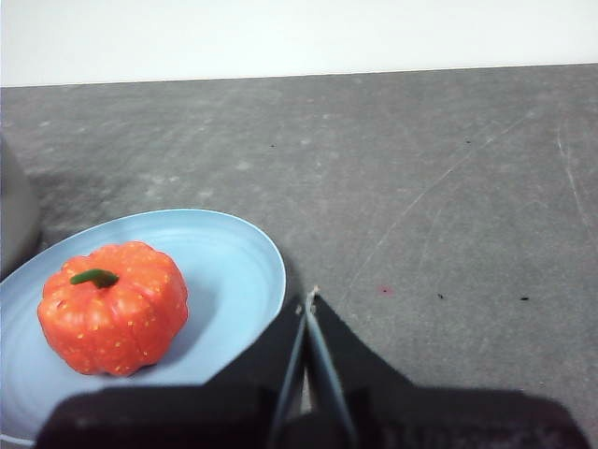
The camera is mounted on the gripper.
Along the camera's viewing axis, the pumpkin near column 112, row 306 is 22 centimeters out.
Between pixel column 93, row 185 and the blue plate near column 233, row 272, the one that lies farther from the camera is pixel column 93, row 185.
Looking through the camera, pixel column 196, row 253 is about 34 centimeters away.
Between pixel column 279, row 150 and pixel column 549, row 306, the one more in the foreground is pixel column 549, row 306.
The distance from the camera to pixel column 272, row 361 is 9 centimeters.
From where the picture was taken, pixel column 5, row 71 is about 81 centimeters away.
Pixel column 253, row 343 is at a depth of 9 centimeters.
